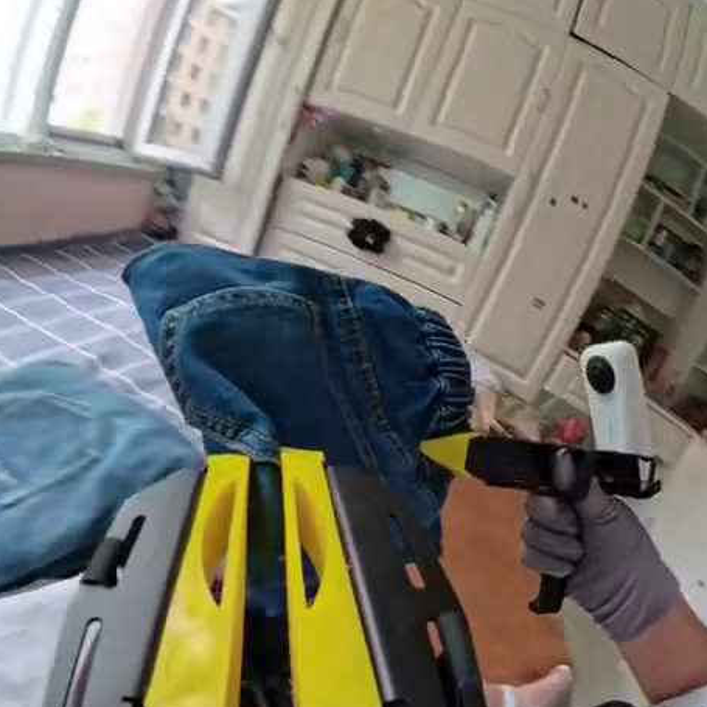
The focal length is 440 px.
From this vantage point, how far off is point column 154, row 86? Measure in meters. 2.28
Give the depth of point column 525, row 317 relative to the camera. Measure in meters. 2.25
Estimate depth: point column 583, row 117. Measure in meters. 1.94
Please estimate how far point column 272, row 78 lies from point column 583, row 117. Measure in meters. 1.58
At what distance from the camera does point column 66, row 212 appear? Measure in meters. 1.93
